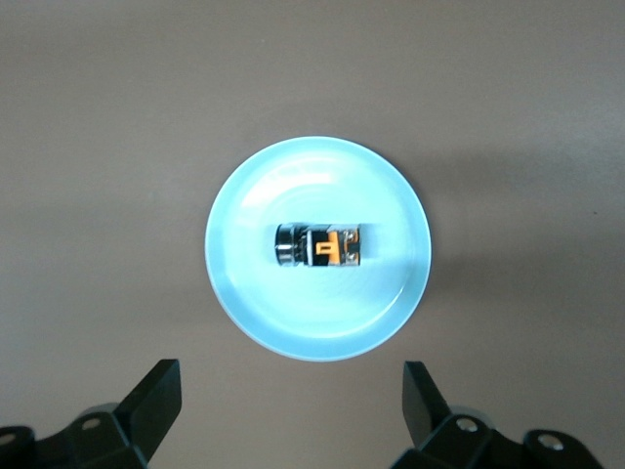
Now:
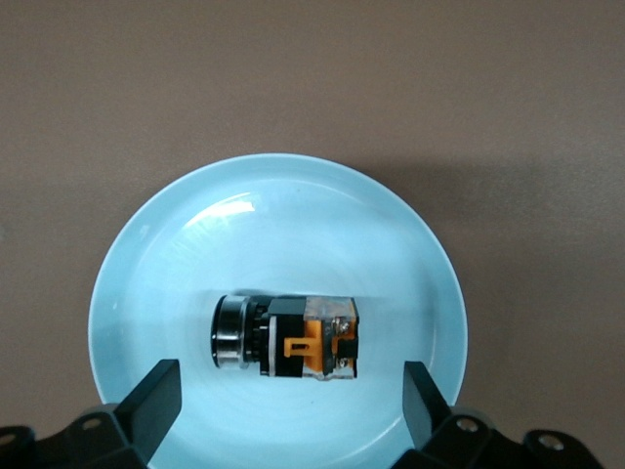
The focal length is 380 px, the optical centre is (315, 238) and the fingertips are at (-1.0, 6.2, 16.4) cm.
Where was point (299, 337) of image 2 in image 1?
[325, 242]
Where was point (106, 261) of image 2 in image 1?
[213, 210]
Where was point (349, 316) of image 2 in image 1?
[353, 229]
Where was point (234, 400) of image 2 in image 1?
[290, 283]
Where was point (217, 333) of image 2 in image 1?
[278, 245]
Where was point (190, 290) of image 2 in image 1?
[262, 224]
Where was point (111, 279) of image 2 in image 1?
[216, 219]
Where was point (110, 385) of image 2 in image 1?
[219, 279]
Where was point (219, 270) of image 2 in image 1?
[278, 211]
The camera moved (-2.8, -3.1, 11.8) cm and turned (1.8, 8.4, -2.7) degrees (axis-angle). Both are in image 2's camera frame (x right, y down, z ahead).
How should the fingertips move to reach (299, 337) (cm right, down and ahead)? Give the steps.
In image 1: (325, 242)
Lens distortion: small
Without the rotation = (325, 242) rotated by (-1.8, -8.4, 2.7) degrees = (269, 253)
Parallax in y = 253 - 337 = -84 px
Pixels from centre = 253 - 238 = 15 px
Depth = (focal length * move down - pixels from centre * move ahead) / parallax = (380 * (-3.1) - 15 * 11.8) / (-84) = (-1178 - 177) / (-84) = -1355 / (-84) = 16.1 cm
Right of the camera = (x - centre x) * depth / focal length = (299 - 315) * 16.1 / 380 = -0.7 cm
Down from the camera = (y - centre y) * depth / focal length = (337 - 238) * 16.1 / 380 = 4.2 cm
From the fingertips = (right, down, depth) - fingertips = (-0.7, 4.2, 16.1) - (-1.0, 6.2, 16.4) = (0.3, -2.0, -0.3) cm
If I closed now, would that point be between the fingertips? no
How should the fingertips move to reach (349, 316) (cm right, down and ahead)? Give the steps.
In image 1: (353, 229)
Lens distortion: small
Without the rotation = (353, 229) rotated by (-1.8, -8.4, 2.7) degrees = (297, 241)
Parallax in y = 241 - 316 = -75 px
Pixels from centre = 241 - 238 = 3 px
Depth = (focal length * move down - pixels from centre * move ahead) / parallax = (380 * (-3.1) - 3 * 11.8) / (-75) = (-1178 - 35.4) / (-75) = -1213.4 / (-75) = 16.2 cm
Right of the camera = (x - centre x) * depth / focal length = (349 - 315) * 16.2 / 380 = 1.4 cm
Down from the camera = (y - centre y) * depth / focal length = (316 - 238) * 16.2 / 380 = 3.3 cm
From the fingertips = (right, down, depth) - fingertips = (1.4, 3.3, 16.2) - (-1.0, 6.2, 16.4) = (2.4, -2.9, -0.2) cm
If I closed now, would that point be between the fingertips? no
